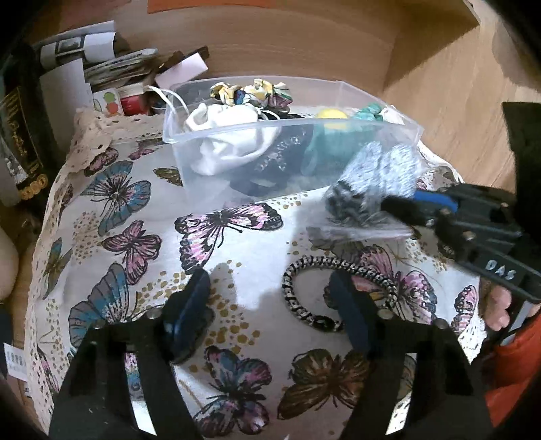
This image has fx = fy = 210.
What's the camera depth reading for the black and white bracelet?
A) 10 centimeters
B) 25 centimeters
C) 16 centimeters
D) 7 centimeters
A
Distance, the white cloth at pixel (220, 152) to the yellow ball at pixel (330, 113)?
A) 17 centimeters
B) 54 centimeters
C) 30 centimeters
A
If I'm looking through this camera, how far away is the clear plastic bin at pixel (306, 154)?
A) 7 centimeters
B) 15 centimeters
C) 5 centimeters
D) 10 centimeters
B
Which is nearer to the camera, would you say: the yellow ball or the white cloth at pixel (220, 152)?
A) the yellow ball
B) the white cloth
B
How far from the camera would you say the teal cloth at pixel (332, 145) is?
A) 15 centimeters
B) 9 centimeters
A
